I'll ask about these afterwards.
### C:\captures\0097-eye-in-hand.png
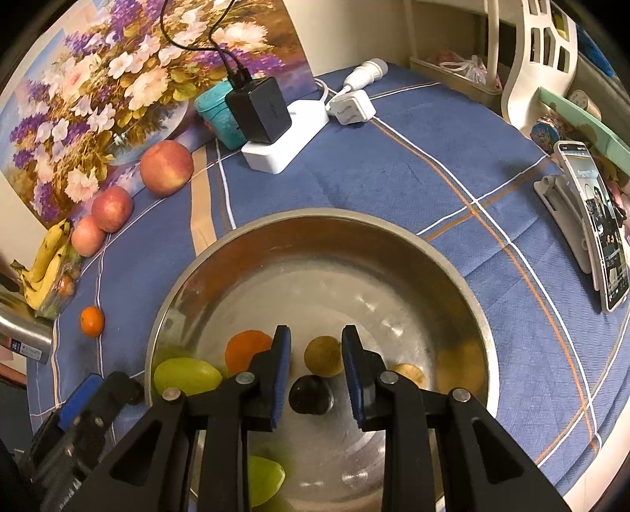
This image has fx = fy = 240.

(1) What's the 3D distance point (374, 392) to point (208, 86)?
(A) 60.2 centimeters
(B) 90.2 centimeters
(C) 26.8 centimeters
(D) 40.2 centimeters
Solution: (D) 40.2 centimeters
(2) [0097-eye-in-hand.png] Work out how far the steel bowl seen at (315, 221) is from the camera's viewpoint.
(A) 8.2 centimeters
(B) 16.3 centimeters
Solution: (B) 16.3 centimeters
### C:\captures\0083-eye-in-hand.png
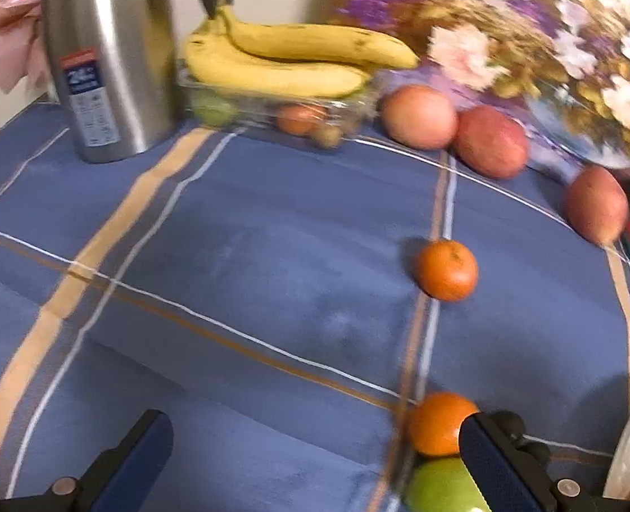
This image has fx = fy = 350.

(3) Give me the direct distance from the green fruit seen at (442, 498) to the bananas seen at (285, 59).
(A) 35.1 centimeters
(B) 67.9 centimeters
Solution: (A) 35.1 centimeters
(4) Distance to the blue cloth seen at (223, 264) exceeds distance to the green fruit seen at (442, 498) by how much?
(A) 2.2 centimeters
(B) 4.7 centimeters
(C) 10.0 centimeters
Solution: (C) 10.0 centimeters
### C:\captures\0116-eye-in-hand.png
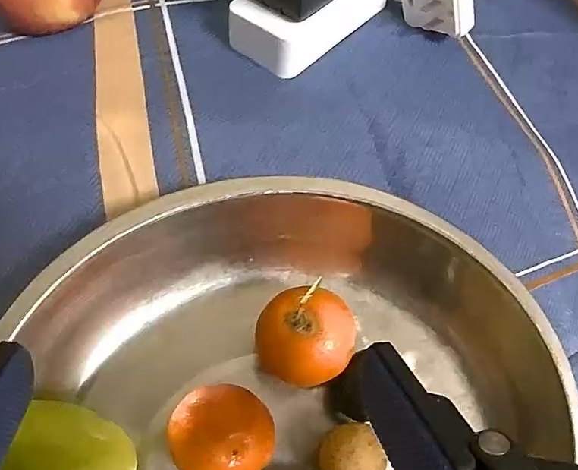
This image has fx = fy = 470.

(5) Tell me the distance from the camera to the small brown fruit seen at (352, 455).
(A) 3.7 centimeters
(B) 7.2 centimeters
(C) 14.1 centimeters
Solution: (C) 14.1 centimeters
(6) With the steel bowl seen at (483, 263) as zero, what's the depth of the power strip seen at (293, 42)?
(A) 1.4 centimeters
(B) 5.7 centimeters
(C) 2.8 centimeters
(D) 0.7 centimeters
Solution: (B) 5.7 centimeters
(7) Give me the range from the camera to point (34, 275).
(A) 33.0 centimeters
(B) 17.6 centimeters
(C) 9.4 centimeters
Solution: (B) 17.6 centimeters
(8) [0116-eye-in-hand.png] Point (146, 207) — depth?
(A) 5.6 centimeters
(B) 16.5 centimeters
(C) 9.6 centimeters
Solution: (B) 16.5 centimeters
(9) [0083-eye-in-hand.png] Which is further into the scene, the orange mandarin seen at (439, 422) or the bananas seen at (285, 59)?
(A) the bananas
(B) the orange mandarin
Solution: (A) the bananas
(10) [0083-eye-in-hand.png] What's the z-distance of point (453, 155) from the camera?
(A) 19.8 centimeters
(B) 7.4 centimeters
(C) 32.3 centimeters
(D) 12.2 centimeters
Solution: (C) 32.3 centimeters
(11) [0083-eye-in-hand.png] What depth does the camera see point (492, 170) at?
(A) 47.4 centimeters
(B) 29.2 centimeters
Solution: (B) 29.2 centimeters
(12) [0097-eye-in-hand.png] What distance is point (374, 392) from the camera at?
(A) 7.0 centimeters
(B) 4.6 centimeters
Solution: (A) 7.0 centimeters
